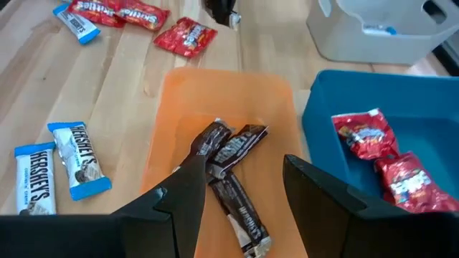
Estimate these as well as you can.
- In image pixels, stepping by dx = x of the red candy packet near x=413, y=193 minus x of the red crinkled candy wrapper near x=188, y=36 moves you which way, left or right?
- Right.
- After trading the spots of the red crinkled candy wrapper and the red candy packet near x=413, y=193, which way would the red candy packet near x=413, y=193 have moved in the picture, right or left?
- Left.
- If the red crinkled candy wrapper were moved to exactly where the red candy packet near x=413, y=193 is, would it look smaller in the photo?
- No.
